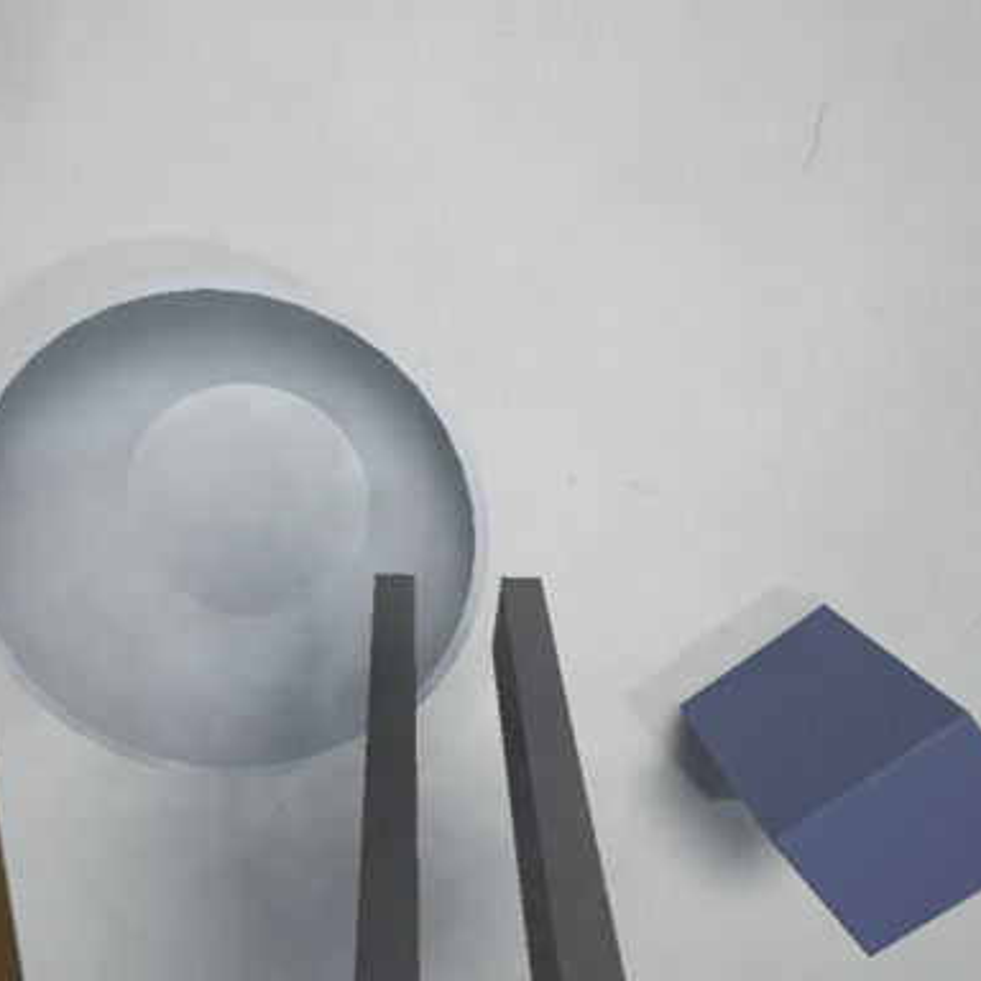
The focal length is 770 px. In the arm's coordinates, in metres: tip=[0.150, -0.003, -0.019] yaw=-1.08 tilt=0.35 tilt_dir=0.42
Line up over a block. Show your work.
Block: pixel (867, 777)
Going straight down, the gripper lands at: (428, 492)
Error right in the picture ≈ 0.091 m
Error up in the picture ≈ -0.050 m
Picture right, in the arm's axes = (cos(yaw), sin(yaw)) = (cos(-1.08), sin(-1.08)) = (0.471, -0.882)
Picture up, in the arm's axes = (-sin(yaw), cos(yaw)) = (0.882, 0.471)
Move = error right × picture right + error up × picture up = 0.091 × (0.471, -0.882) + (-0.050) × (0.882, 0.471) = (-0.001, -0.104) m
Goal = tip + move = (0.150, -0.003) + (-0.001, -0.104) = (0.149, -0.107) m
Distance to move = √((-0.001)² + (-0.104)²) = 0.104 m
Lined up to begin with (within 0.02 m)? 0.104 ≥ 0.02, so no
